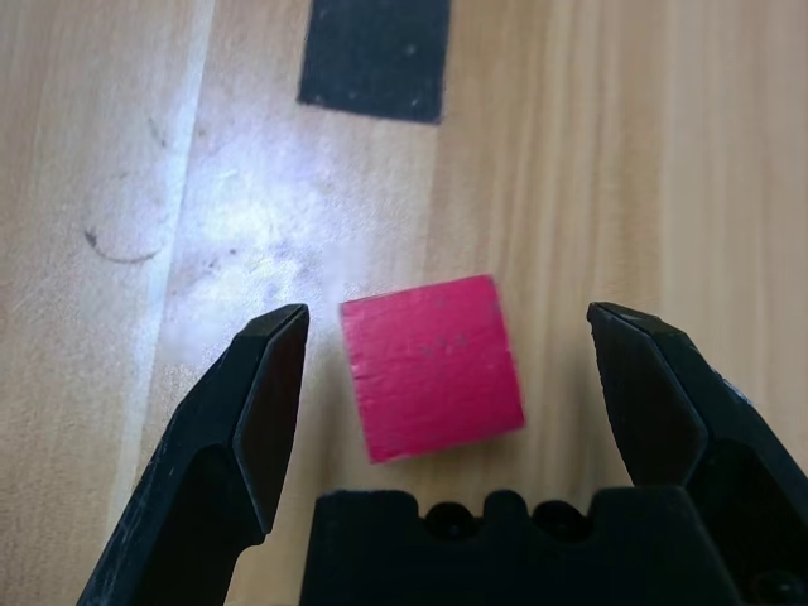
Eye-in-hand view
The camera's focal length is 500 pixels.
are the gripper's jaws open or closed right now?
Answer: the jaws are open, with a gap between them.
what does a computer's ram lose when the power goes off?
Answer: the data stored in it
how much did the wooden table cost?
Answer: can't tell from the photo
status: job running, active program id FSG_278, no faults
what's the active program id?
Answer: FSG_278
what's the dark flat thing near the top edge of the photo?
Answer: it's a dark patch with straight edges on the wood, maybe a piece of tape.
